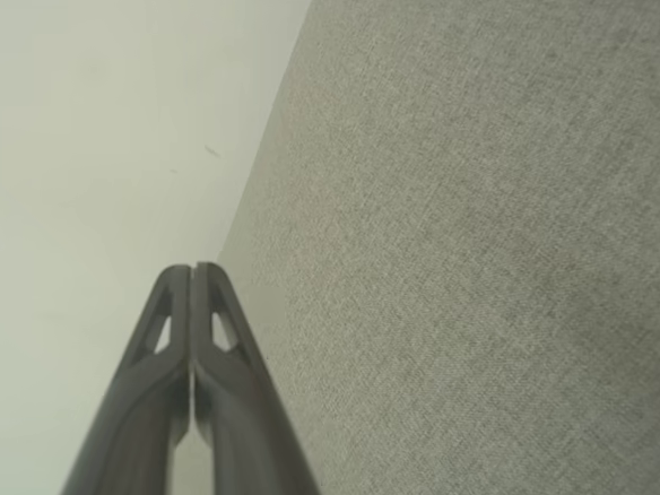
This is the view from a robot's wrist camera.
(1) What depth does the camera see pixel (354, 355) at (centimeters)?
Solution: 27 centimeters.
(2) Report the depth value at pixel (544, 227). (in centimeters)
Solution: 19 centimeters.
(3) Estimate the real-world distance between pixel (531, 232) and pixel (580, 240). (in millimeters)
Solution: 18 millimeters.
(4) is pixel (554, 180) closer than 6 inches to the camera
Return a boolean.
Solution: False
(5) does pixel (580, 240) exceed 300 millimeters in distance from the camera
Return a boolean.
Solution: False
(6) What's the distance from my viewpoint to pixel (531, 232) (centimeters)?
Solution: 20 centimeters.
